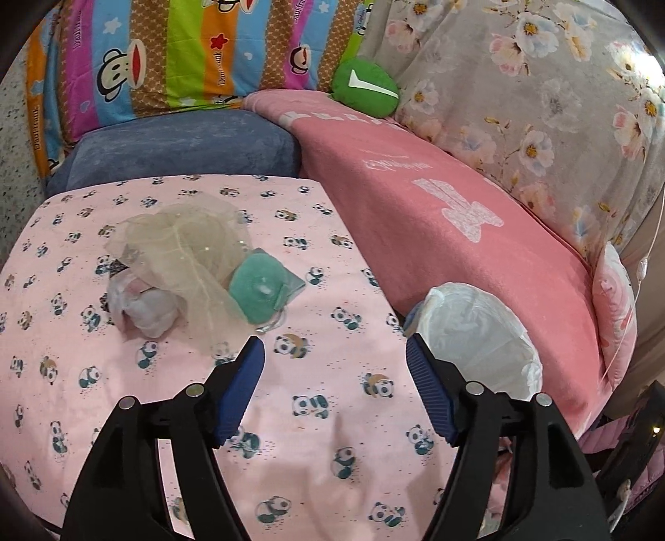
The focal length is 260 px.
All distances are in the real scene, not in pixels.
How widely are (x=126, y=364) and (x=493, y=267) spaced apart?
578 mm

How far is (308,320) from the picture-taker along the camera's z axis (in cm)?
28.7

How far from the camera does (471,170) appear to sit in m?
0.913

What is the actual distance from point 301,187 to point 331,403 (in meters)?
0.406

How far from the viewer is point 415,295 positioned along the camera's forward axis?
53.2 centimetres

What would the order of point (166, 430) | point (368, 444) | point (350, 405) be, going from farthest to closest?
point (350, 405), point (368, 444), point (166, 430)

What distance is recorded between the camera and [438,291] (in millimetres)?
357

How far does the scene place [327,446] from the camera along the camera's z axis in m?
0.195

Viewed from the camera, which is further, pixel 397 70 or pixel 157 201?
pixel 397 70

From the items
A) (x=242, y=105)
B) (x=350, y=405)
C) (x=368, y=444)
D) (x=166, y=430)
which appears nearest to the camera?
(x=166, y=430)

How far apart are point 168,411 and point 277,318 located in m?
0.215

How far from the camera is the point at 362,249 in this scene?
2.063 feet

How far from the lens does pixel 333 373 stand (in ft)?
0.819

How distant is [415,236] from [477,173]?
0.687 metres

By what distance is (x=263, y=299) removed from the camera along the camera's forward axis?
0.807 feet

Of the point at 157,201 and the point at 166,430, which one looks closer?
the point at 166,430

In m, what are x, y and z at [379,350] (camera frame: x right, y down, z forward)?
(0.054, 0.092, 0.284)

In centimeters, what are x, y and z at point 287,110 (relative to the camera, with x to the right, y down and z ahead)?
(-15.8, -56.4, 77.1)

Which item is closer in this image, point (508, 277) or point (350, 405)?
point (350, 405)

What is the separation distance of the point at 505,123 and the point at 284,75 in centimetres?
94.2

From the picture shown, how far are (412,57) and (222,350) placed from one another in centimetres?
137.6

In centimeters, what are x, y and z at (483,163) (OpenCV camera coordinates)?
(65.1, -46.0, 89.7)

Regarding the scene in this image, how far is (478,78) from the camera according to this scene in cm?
70.5
